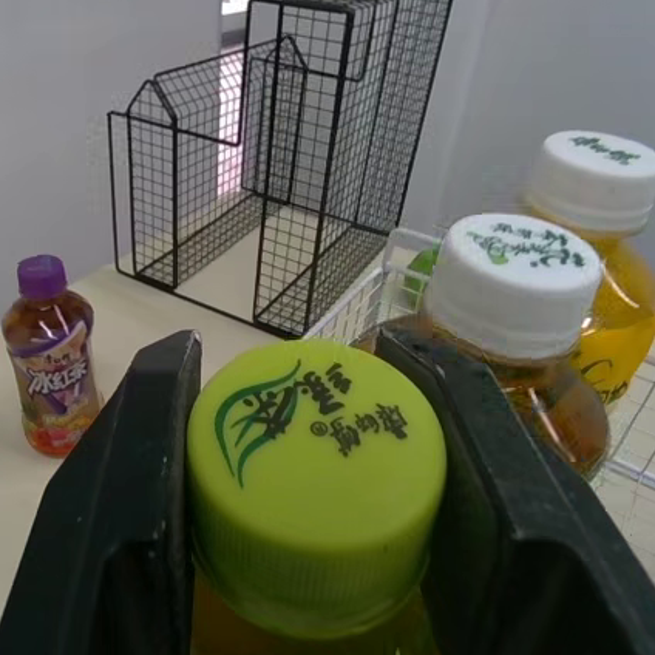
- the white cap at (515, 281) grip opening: 3 cm
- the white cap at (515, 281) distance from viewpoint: 10 cm
